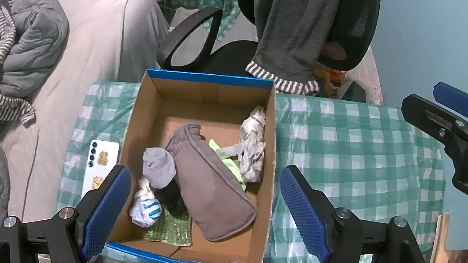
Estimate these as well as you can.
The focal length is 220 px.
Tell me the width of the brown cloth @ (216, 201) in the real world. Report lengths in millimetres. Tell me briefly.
In reality, the brown cloth @ (216, 201) is 93 millimetres wide.
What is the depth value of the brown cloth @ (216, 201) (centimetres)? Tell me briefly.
The estimated depth of the brown cloth @ (216, 201) from the camera is 34.3 centimetres.
